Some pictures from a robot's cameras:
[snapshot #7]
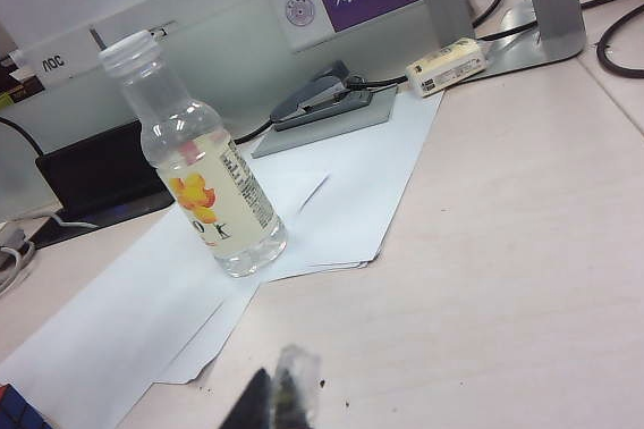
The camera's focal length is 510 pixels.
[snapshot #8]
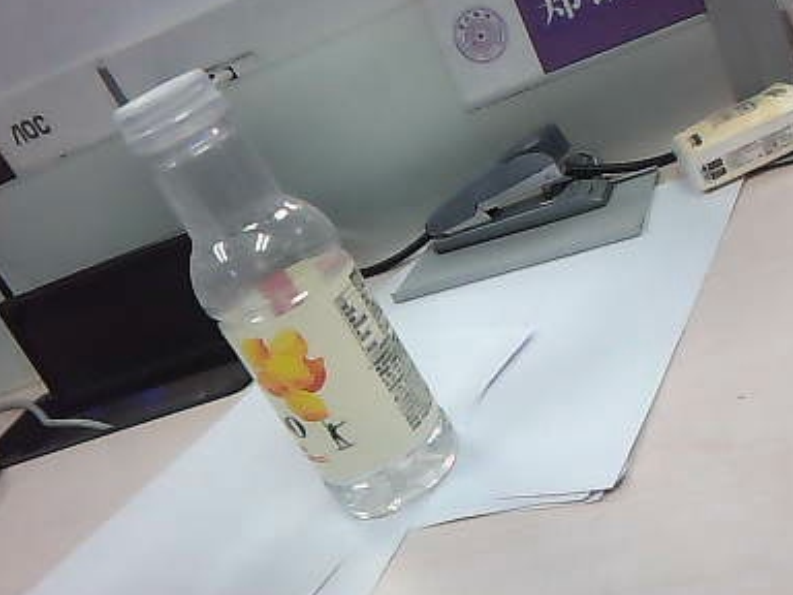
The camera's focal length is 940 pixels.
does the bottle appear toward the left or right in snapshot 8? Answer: left
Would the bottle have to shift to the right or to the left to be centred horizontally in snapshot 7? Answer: right
